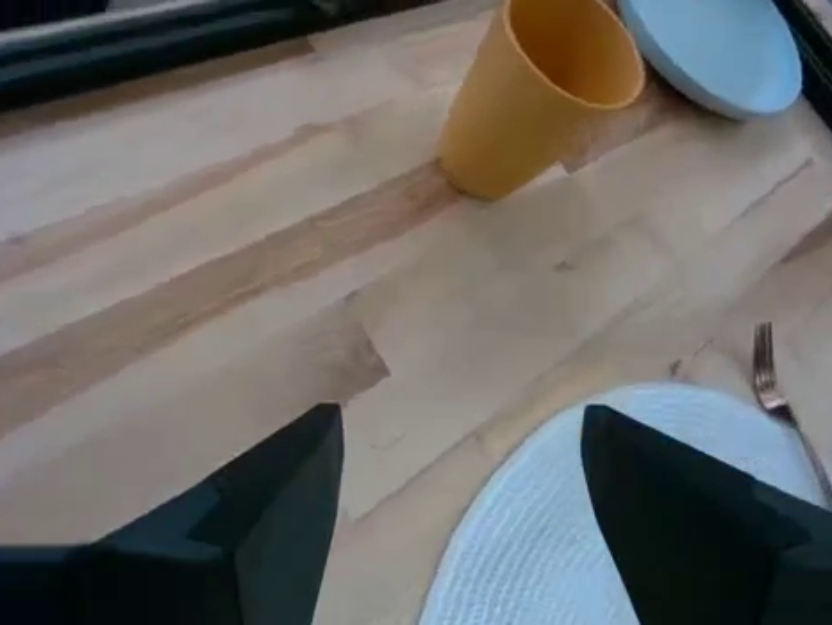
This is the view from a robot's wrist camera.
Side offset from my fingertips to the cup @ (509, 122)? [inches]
right by 1.5

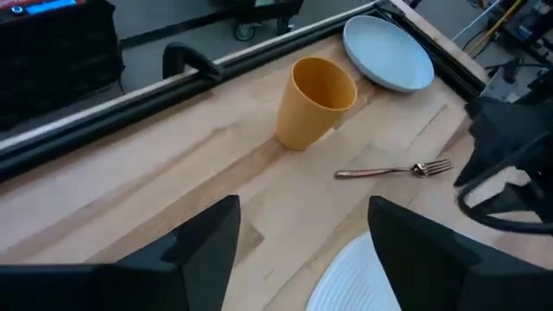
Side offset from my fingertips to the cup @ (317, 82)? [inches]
right by 1.4

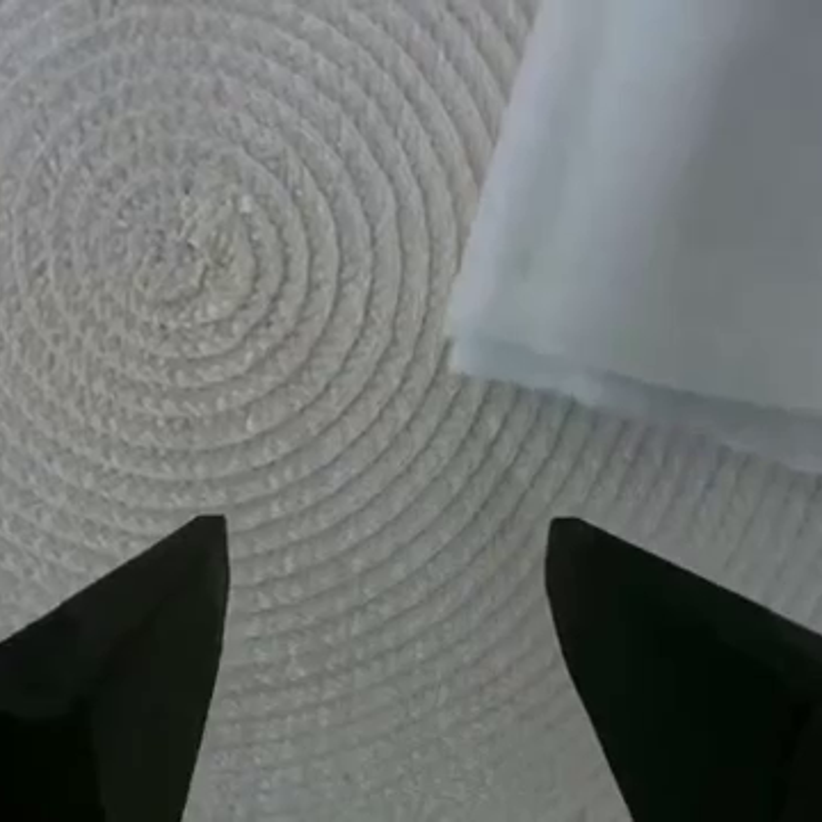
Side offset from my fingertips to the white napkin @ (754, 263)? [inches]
right by 3.1

